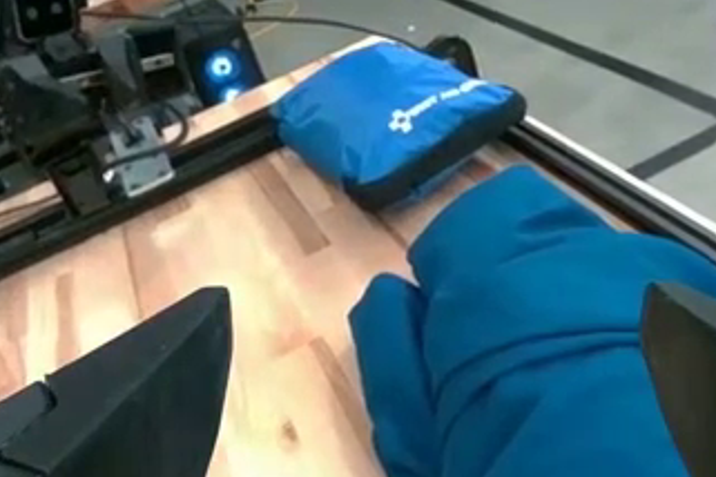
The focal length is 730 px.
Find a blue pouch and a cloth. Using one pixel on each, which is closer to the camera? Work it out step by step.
Blue pouch: at (391, 117), depth ~ 59.9 cm
Cloth: at (518, 426), depth ~ 32.9 cm
Compare the depths: 32.9 < 59.9
Closer: cloth
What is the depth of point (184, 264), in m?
0.649
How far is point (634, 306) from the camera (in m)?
0.367
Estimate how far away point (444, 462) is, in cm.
37.1
